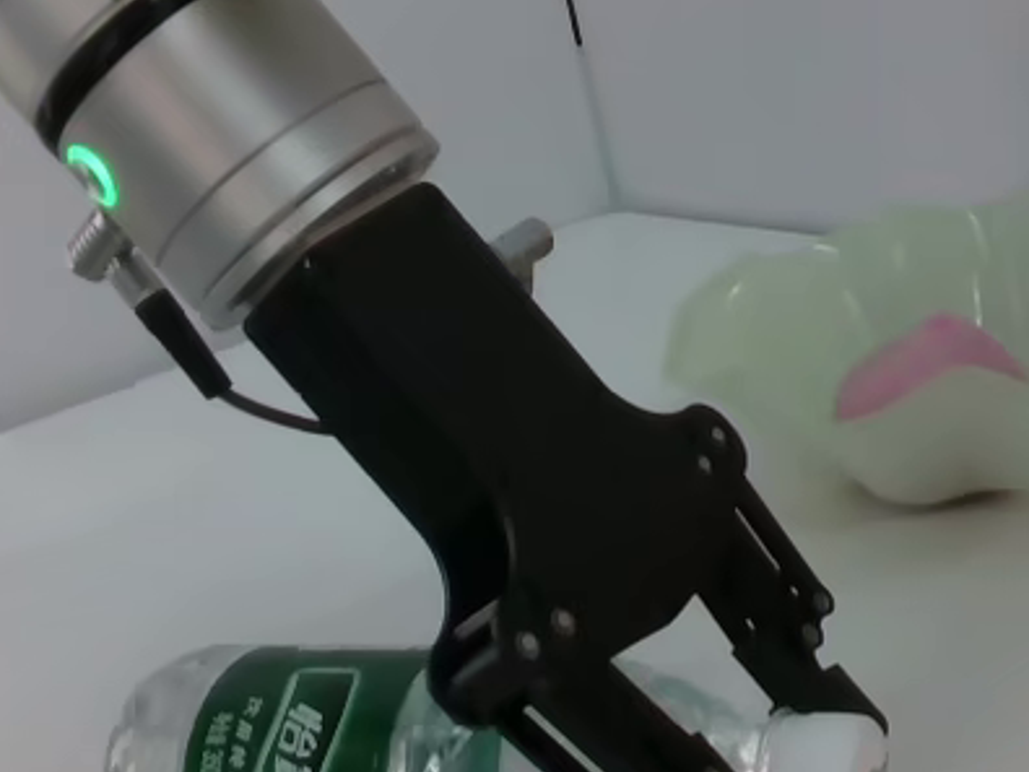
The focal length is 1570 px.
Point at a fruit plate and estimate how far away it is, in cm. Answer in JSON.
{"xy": [947, 461], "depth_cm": 47.0}
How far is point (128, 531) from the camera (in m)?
0.65
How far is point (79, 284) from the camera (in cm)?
87.0
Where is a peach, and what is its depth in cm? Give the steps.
Location: (936, 360)
Opposite edges: (843, 380), (1000, 341)
Span in the image = √((1000 - 843)² + (380 - 341)²) = 162 px
Real span ≈ 5.0 cm
Distance = focal length × real span / span in the image = 1570 × 5.0 / 162 = 48.5 cm
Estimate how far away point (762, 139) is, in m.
0.85
